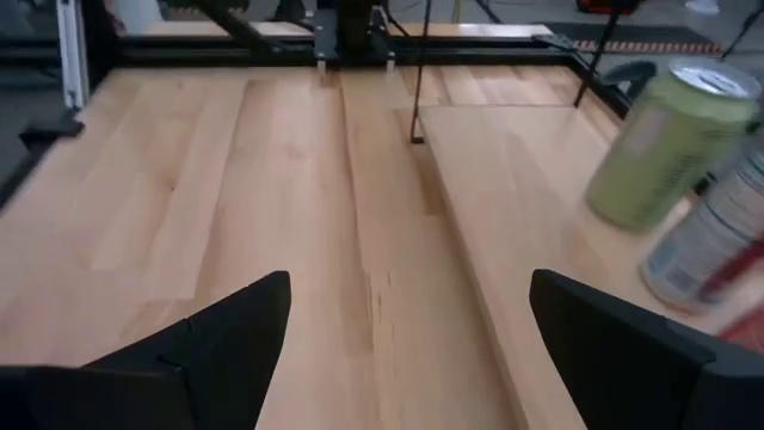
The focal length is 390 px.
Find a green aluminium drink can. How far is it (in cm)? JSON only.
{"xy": [696, 106], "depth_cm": 25.1}
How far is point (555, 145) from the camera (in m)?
0.410
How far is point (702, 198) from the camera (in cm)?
24.5
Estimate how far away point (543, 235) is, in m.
0.316
